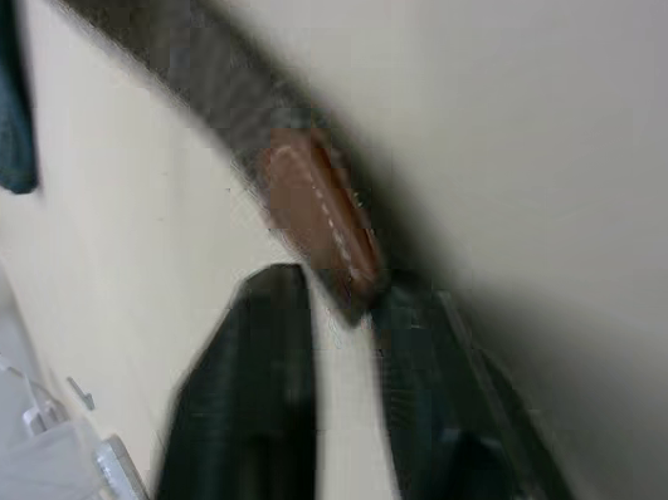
(1) How far is the spot at pixel (242,81) from where the picture was taken, in cm?
Solution: roughly 10.0 cm
(2) Need depth of the spot at pixel (466,363) from the camera. Use cm.
Solution: roughly 6.7 cm
(3) Camera distance of the spot at pixel (656,268), in cm?
Solution: roughly 6.3 cm
(4) Compute the depth of the spot at pixel (170,88) in camera coordinates. Use cm.
Solution: roughly 11.0 cm
(5) Find the distance between the spot at pixel (467,201) and the camera. Use cm.
Solution: roughly 7.9 cm
(6) depth from camera for the spot at pixel (35,76)
Use cm.
Solution: roughly 23.3 cm
